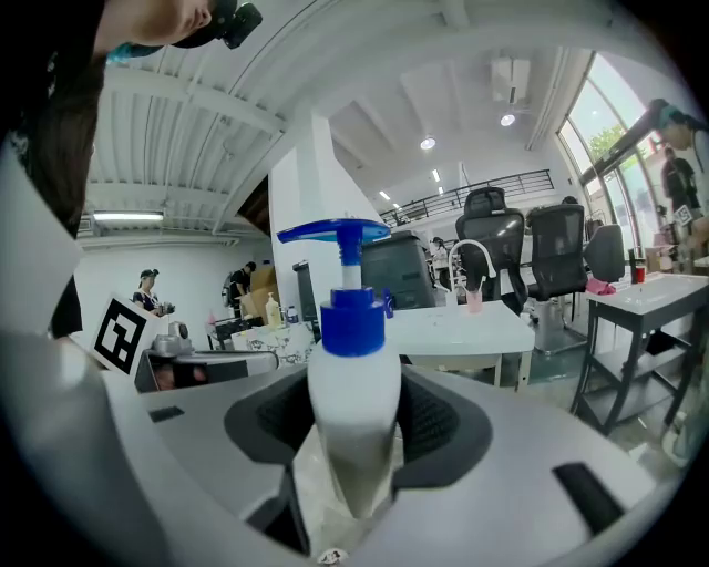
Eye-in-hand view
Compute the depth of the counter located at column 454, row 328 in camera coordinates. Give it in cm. ~57.5 cm
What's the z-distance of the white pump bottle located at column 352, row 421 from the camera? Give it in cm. ~7.3 cm
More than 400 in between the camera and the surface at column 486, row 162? no
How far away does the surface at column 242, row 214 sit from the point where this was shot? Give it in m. ~2.770 m
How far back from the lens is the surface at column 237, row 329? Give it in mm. ~1463 mm
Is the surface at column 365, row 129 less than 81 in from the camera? no
